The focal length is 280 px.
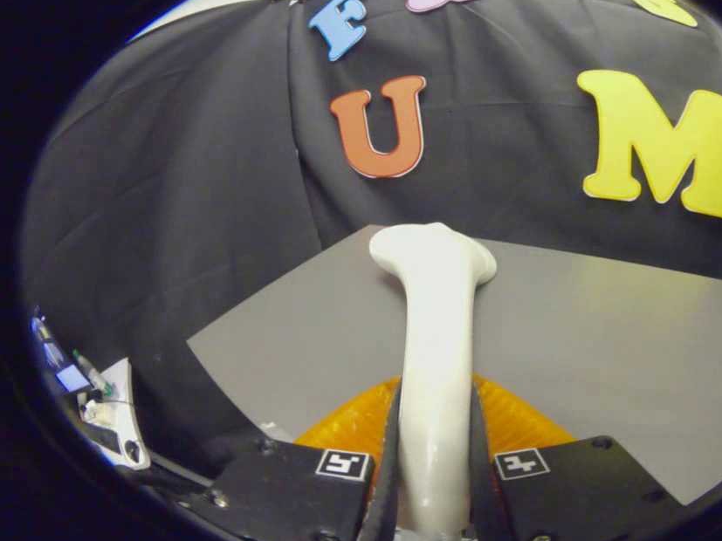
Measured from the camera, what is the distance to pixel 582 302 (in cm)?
17.0

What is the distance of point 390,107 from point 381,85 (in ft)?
0.270

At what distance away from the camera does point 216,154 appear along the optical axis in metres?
0.669

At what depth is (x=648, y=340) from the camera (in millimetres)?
109

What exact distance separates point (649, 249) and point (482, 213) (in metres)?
0.405

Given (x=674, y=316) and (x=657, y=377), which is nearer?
(x=657, y=377)

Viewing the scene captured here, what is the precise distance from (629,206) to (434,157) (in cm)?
45.9

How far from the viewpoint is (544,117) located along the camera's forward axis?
1.249 ft

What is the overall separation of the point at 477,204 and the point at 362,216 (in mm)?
340

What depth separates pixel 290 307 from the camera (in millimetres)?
254

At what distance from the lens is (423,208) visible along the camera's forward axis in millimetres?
690

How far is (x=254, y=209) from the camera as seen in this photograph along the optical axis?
0.793 metres

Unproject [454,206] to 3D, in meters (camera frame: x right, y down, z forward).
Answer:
(0.217, -0.178, 0.631)

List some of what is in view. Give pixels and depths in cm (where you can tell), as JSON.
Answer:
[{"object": "garment steamer", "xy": [436, 333]}, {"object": "white stand", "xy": [120, 421]}, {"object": "black cloth wall", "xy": [205, 167]}, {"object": "small square black-and-white marker", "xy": [520, 463], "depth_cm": 5.3}, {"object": "orange garment", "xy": [515, 416]}, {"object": "grey table", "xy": [615, 342], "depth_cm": 12.3}]

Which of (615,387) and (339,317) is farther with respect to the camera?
(339,317)

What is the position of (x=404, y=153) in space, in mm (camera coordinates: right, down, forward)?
(92, -334, 639)

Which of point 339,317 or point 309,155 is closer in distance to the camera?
point 339,317

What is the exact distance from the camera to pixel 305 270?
317 millimetres
